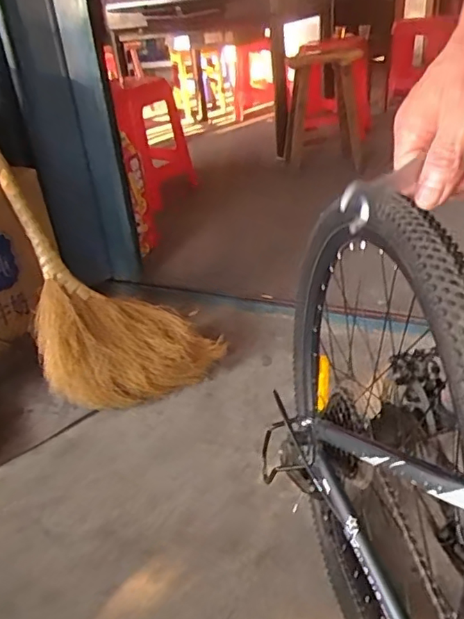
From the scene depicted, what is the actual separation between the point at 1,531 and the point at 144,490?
10.36 inches

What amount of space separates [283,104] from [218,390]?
71.00 inches

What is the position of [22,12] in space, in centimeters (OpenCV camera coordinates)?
(-51.0, -72.1, 131.6)

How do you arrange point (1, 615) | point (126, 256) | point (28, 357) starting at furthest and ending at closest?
1. point (126, 256)
2. point (28, 357)
3. point (1, 615)

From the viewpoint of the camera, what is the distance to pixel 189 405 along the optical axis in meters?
1.193

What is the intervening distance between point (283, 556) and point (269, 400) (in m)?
0.378

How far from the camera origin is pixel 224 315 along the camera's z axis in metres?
1.507

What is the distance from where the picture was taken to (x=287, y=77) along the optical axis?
2.535m

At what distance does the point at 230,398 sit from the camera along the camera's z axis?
1.217 metres

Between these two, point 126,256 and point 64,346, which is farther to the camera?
point 126,256

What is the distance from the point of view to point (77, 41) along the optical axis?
1368 millimetres

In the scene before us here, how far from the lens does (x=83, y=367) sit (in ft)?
3.830

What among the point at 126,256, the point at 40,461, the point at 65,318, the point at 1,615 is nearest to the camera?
the point at 1,615

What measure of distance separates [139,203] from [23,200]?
571 millimetres

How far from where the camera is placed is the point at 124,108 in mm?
1978

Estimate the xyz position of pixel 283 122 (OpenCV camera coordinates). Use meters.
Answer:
(0.246, -0.905, 2.633)

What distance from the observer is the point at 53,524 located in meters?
0.967

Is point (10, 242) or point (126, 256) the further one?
point (126, 256)

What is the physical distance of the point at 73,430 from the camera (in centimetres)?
115.2

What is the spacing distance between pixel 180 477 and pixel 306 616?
0.345m

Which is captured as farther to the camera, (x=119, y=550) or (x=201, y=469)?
(x=201, y=469)

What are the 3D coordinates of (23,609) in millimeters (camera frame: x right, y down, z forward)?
(-327, 471, 833)

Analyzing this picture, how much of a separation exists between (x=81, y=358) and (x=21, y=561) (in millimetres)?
416
